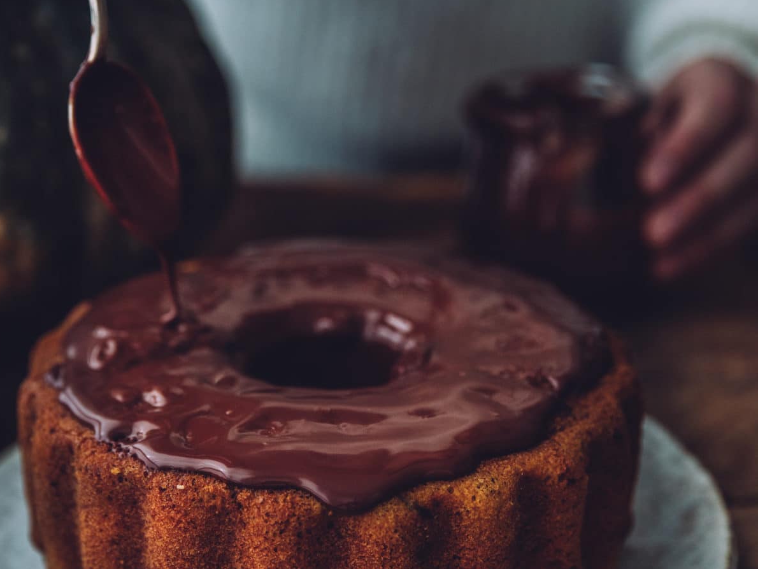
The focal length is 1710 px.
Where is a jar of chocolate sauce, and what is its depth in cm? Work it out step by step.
Position in the image: (557, 176)
Endpoints: (542, 72), (578, 292)
Size in the image = sqrt((578 - 542)^2 + (292 - 72)^2) = 223 px
Actual size: about 10.4 cm
Distance = focal length * actual size / size in the image = 1710 * 10.4 / 223 = 79.7 cm
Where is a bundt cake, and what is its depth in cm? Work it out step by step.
Position in the image: (332, 470)
Endpoints: (24, 470), (634, 460)
Size in the image = sqrt((634 - 24)^2 + (470 - 460)^2) = 610 px
Actual size: about 20.4 cm
Distance = focal length * actual size / size in the image = 1710 * 20.4 / 610 = 57.2 cm
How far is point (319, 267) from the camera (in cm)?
68.3
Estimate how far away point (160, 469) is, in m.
0.557
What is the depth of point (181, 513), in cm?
55.3
